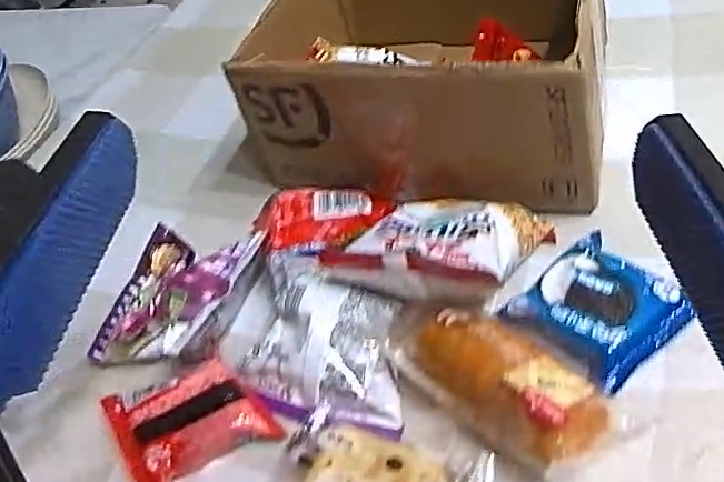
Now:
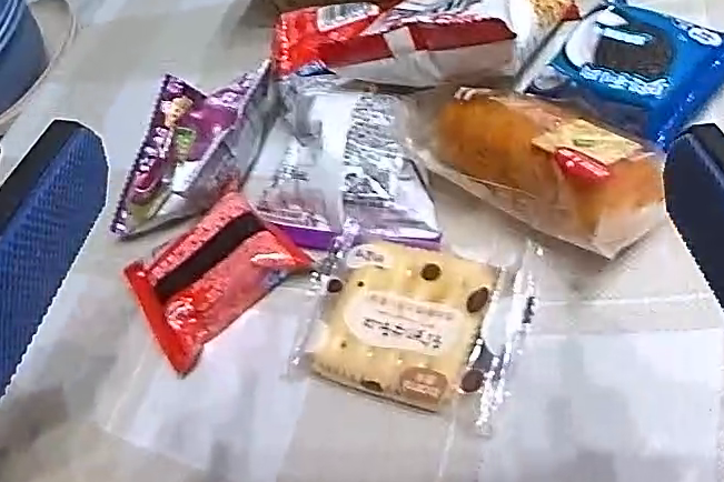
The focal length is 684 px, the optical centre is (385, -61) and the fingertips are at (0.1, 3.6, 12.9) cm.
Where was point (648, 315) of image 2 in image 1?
out of view
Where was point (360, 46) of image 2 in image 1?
[358, 258]
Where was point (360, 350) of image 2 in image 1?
out of view
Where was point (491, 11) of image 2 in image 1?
[482, 254]
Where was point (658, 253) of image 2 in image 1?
[591, 474]
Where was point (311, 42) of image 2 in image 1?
[306, 230]
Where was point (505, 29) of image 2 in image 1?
[494, 276]
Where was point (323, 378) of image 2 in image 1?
out of view
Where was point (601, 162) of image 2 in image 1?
[559, 406]
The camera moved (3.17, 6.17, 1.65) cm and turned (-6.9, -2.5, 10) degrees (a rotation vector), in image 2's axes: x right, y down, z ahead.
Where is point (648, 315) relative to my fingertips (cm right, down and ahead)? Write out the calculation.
In image 1: out of view, so can't triangulate
Estimated depth ≈ 18.9 cm
Right of the camera ≈ 8.7 cm
Down from the camera ≈ 12.5 cm
From the fingertips = (right, down, depth) - fingertips = (8.7, 12.5, 18.9) - (0.1, 3.6, 12.9) = (8.6, 8.9, 6.0) cm
Between the fingers? no
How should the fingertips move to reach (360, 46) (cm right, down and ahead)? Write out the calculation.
In image 1: (358, 258)
Lens distortion: too large to triangulate
Estimated depth ≈ 27.4 cm
Right of the camera = (x - centre x) * depth / focal length = (360 - 385) * 27.4 / 684 = -1.0 cm
Down from the camera = (y - centre y) * depth / focal length = (46 - (-61)) * 27.4 / 684 = 4.3 cm
From the fingertips = (right, down, depth) - fingertips = (-1.0, 4.3, 27.4) - (0.1, 3.6, 12.9) = (-1.1, 0.7, 14.5) cm
Between the fingers? no
